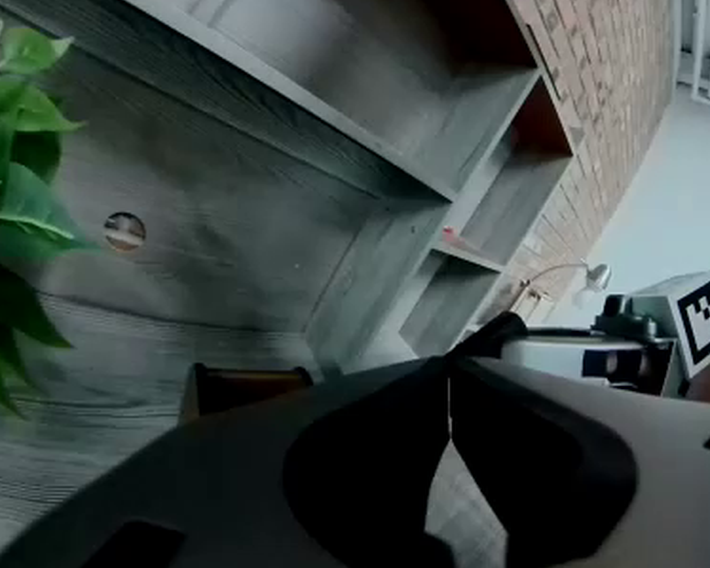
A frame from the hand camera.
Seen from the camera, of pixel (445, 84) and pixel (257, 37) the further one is pixel (445, 84).
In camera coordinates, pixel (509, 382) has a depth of 2.9 inches.
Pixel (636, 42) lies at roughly 17.3 inches from the camera.
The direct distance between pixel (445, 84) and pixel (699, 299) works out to 16.4 inches.
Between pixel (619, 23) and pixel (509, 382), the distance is 42.3 inches.
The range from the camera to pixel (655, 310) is 5.5 inches.
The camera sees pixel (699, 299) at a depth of 4.4 inches.
